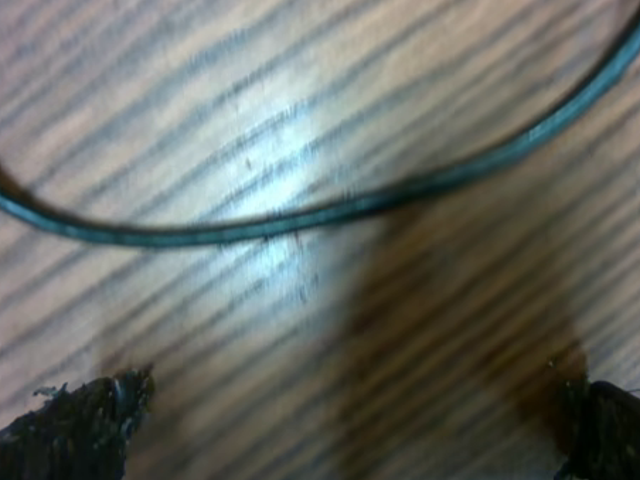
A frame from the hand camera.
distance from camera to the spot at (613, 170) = 9 centimetres
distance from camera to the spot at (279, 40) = 10 centimetres
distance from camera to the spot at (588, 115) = 9 centimetres
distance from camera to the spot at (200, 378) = 10 centimetres
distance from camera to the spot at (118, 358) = 10 centimetres
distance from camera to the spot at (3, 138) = 10 centimetres
